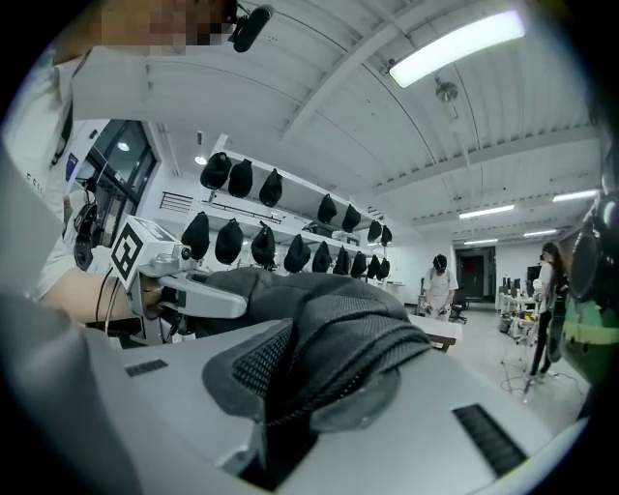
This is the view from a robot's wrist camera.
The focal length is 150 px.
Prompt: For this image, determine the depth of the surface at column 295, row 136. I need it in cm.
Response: 170.5 cm

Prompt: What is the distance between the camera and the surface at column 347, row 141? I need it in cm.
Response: 169.6 cm

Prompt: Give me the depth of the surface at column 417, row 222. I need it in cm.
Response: 355.9 cm

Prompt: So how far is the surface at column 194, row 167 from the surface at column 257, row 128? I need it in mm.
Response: 5232 mm

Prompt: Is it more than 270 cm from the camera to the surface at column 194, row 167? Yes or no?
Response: Yes

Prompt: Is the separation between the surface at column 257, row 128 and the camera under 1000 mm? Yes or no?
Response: No

